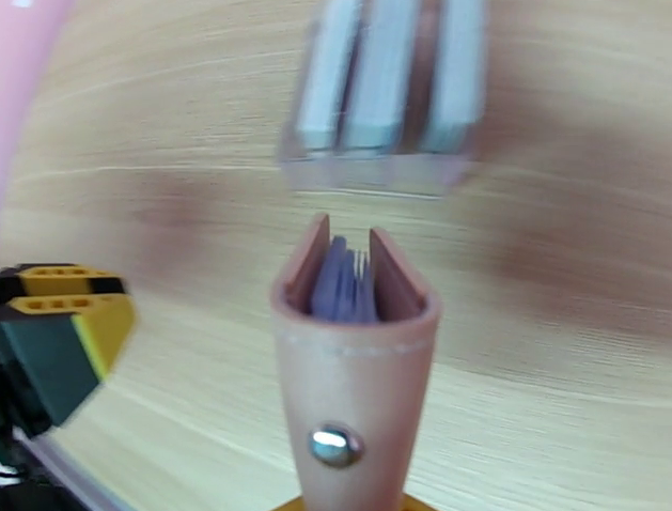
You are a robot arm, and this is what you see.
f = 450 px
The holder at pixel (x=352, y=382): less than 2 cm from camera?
No.

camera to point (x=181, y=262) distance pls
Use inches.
11.8

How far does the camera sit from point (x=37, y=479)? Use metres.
0.348

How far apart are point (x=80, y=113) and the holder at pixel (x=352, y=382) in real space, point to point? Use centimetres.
47.9

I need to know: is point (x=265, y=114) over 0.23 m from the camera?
Yes.

